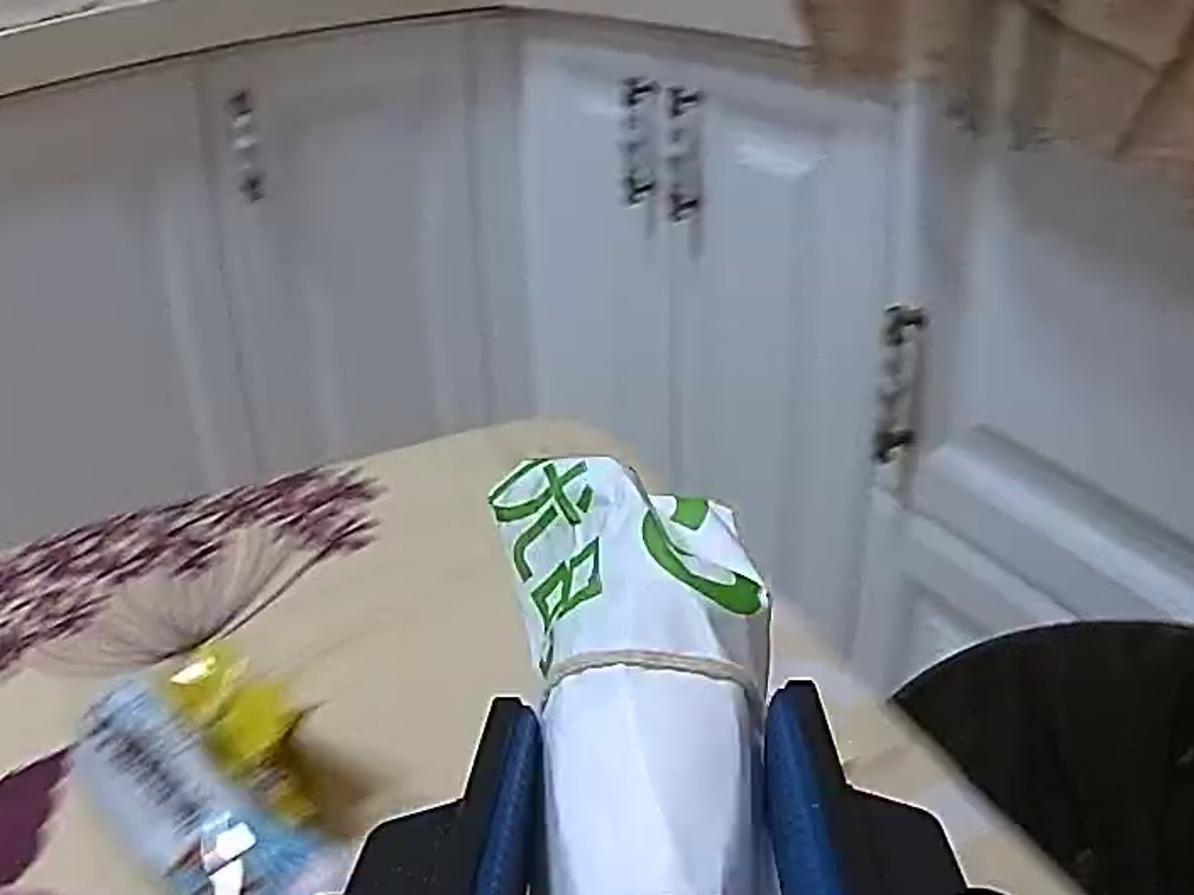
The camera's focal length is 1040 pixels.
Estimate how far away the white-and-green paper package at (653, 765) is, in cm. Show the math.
True size ≈ 2.4 cm
Edge pixels: (544, 778), (758, 754)
Size in pixels = √((758 − 544)² + (778 − 754)²) = 215 px
Distance = focal length × true size / size in pixels = 1040 × 2.4 / 215 = 11.6 cm
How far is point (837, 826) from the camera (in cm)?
9.4
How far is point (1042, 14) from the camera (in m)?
0.466
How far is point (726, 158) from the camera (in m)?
0.827
